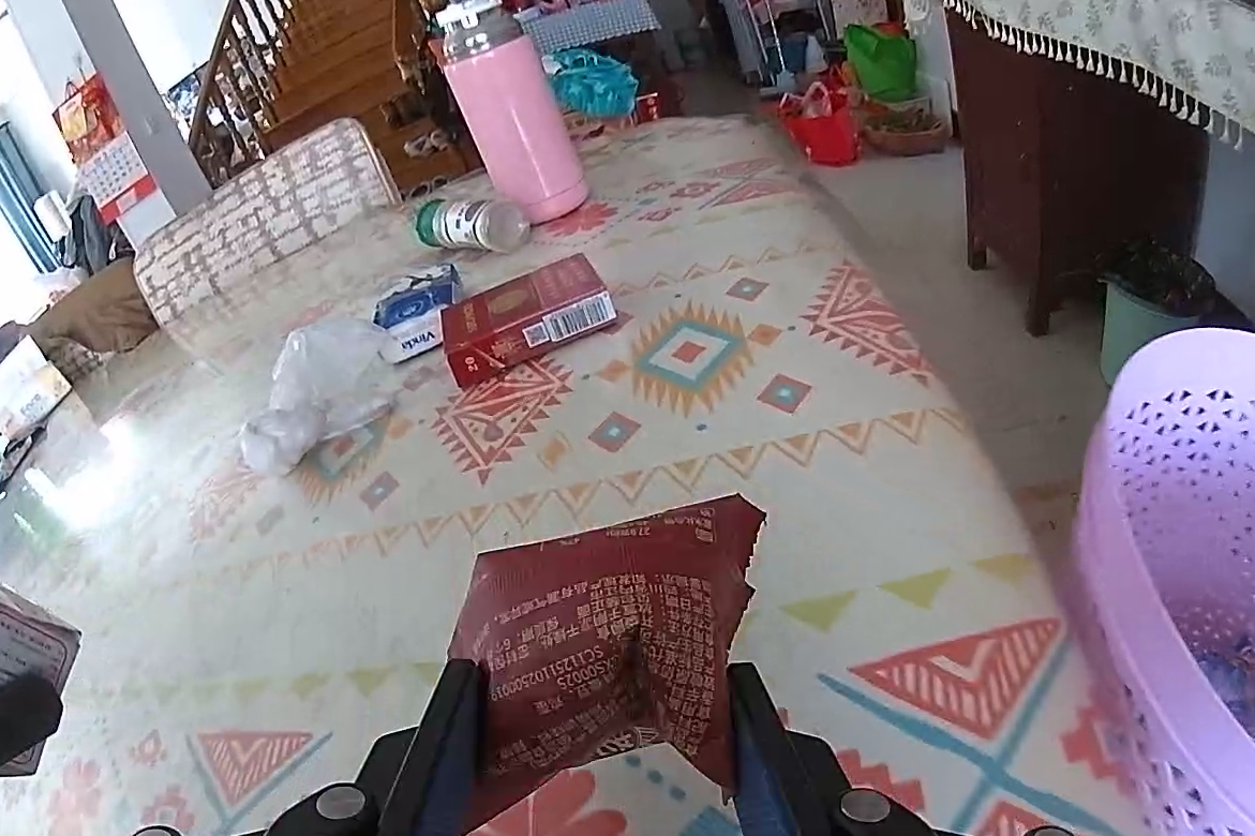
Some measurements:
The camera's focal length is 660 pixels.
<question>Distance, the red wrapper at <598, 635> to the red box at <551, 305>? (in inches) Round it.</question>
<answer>9 in</answer>
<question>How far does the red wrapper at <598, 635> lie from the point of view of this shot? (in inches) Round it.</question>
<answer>4 in</answer>
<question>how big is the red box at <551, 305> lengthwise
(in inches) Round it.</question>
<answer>3 in</answer>
